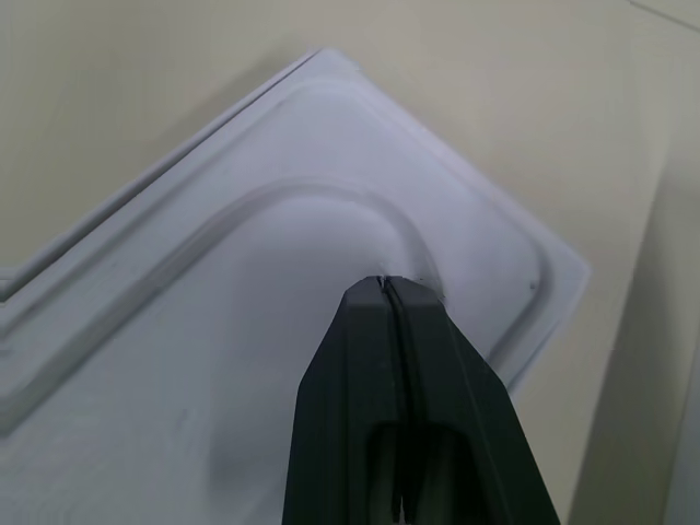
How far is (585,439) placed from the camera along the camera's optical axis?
101mm

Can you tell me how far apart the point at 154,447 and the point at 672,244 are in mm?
142

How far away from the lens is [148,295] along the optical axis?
91 millimetres

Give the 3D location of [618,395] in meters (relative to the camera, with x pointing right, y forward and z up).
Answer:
(0.068, 0.106, -0.033)

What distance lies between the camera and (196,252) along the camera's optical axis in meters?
0.096

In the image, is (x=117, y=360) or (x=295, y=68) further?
(x=295, y=68)

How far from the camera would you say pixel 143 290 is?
90mm

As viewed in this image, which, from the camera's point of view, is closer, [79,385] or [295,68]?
[79,385]

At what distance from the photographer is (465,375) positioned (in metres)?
0.065

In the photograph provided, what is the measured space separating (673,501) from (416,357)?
0.090 metres

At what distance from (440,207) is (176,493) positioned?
8.4cm

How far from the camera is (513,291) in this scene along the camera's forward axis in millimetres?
102

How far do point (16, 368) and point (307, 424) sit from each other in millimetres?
61

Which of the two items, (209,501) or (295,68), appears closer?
(209,501)

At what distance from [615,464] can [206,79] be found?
14.5cm

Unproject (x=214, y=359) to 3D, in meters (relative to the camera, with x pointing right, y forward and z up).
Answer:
(-0.027, 0.090, -0.020)

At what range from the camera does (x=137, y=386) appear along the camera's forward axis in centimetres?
8.4

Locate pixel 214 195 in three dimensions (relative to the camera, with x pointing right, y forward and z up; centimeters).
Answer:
(-3.0, 10.1, 1.6)

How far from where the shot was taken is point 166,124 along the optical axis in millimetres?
114

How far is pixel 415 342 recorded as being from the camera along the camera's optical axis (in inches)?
2.67

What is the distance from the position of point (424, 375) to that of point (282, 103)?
8.1 cm
